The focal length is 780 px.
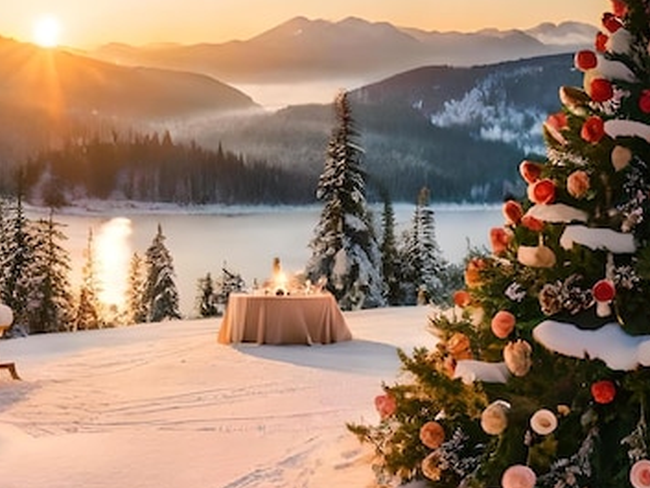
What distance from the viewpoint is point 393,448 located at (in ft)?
14.5

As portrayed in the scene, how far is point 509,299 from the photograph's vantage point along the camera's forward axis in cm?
408

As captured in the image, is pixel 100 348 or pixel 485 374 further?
pixel 100 348

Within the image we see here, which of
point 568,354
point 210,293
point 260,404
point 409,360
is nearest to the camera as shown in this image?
point 568,354

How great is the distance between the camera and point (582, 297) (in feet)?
12.5

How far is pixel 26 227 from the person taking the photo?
33.6 meters

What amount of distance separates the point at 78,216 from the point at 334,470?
68686mm

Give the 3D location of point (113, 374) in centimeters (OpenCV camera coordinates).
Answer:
(-251, 155, 920)

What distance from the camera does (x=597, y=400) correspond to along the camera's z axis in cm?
358

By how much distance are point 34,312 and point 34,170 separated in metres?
41.9

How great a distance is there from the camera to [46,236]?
32.7m

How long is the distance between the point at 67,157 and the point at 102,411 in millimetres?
75638

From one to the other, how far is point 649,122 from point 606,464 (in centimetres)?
158

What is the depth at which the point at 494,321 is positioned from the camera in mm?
3956

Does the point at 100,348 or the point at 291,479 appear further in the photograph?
the point at 100,348

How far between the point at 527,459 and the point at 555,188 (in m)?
1.30

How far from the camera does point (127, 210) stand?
78.6 m

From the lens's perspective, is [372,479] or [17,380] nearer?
[372,479]

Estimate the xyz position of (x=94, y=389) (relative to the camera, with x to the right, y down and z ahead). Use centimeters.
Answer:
(-245, 154, 824)

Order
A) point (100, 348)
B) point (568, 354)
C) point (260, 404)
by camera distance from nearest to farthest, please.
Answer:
point (568, 354)
point (260, 404)
point (100, 348)

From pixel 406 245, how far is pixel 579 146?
36.5 m

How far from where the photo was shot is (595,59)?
4.02 meters

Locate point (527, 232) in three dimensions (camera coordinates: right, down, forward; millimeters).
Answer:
(1048, -59, 4138)
